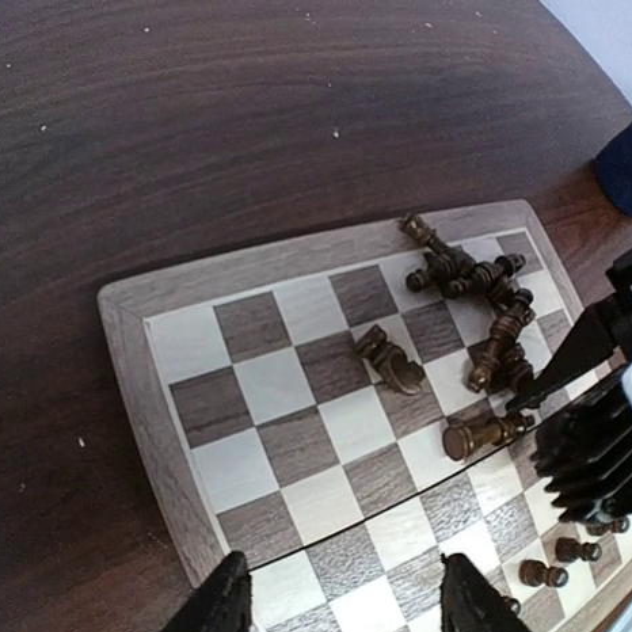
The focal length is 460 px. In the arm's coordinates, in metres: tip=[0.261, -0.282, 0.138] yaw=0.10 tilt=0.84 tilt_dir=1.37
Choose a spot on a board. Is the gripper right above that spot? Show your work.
Board: at (284, 457)
Going straight down, the gripper lands at: (271, 541)
Gap right in the image: about 0.005 m
Gap up in the image: about 0.038 m
Image right, in the arm's axes = (cos(yaw), sin(yaw)) = (cos(0.10), sin(0.10)) = (0.995, 0.100)
Image up, in the arm's axes = (-sin(yaw), cos(yaw)) = (-0.100, 0.995)
Move = gap right * image right + gap up * image up = 0.005 * (0.995, 0.100) + 0.038 * (-0.100, 0.995) = (0.001, 0.038) m
New position = tip + move = (0.261, -0.282) + (0.001, 0.038) = (0.262, -0.244) m
Length of the move = sqrt(0.001^2 + 0.038^2) = 0.038 m
Lined up (within 0.02 m)? 0.038 >= 0.02, so no
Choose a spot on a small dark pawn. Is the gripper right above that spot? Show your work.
Small dark pawn: at (570, 549)
Going straight down, the gripper lands at: (271, 541)
Gap right in the image: about 0.166 m
Gap up in the image: about -0.016 m
Image right, in the arm's axes = (cos(yaw), sin(yaw)) = (cos(0.10), sin(0.10)) = (0.995, 0.100)
Image up, in the arm's axes = (-sin(yaw), cos(yaw)) = (-0.100, 0.995)
Move = gap right * image right + gap up * image up = 0.166 * (0.995, 0.100) + (-0.016) * (-0.100, 0.995) = (0.167, 0.001) m
New position = tip + move = (0.261, -0.282) + (0.167, 0.001) = (0.428, -0.281) m
Length of the move = sqrt(0.167^2 + 0.001^2) = 0.167 m
Lined up (within 0.02 m)? 0.167 >= 0.02, so no
